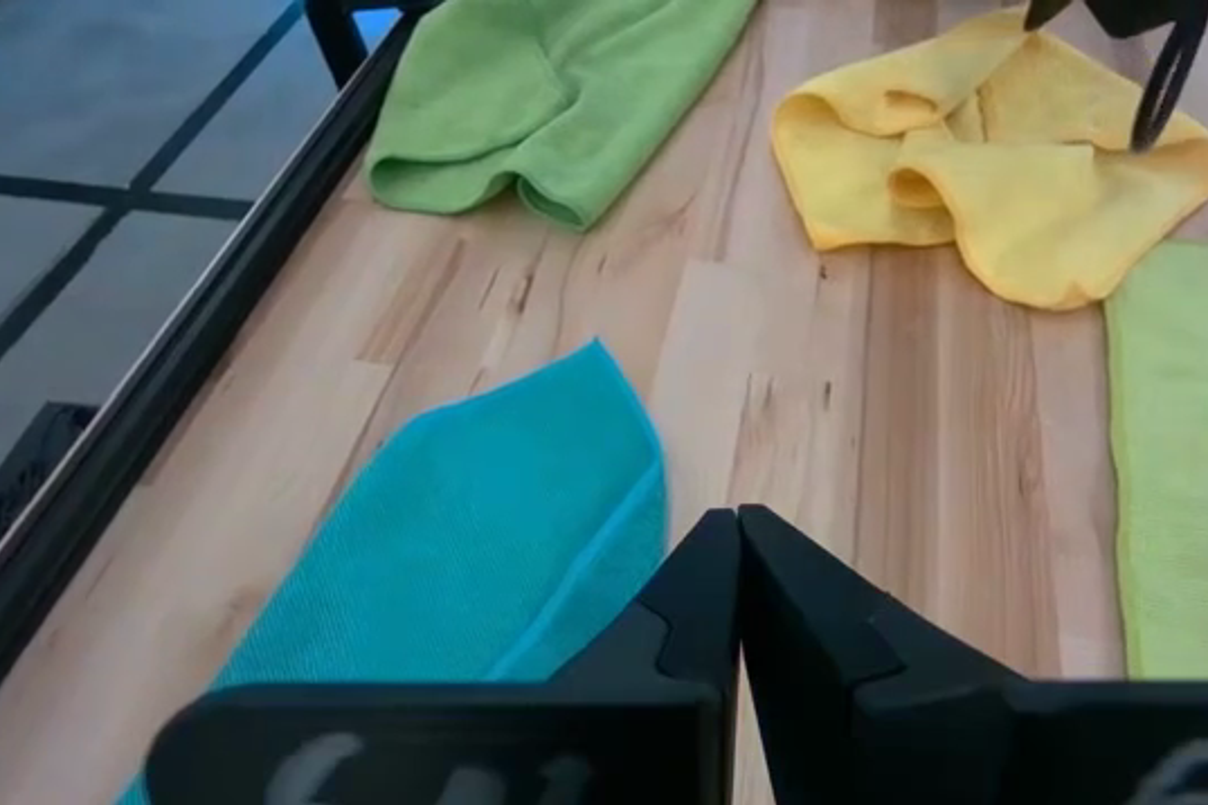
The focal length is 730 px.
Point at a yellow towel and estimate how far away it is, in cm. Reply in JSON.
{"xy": [952, 142], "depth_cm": 38.2}
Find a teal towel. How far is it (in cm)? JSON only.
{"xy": [487, 549], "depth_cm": 29.9}
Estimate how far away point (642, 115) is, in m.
0.453
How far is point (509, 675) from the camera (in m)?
0.269
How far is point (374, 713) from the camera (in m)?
0.035
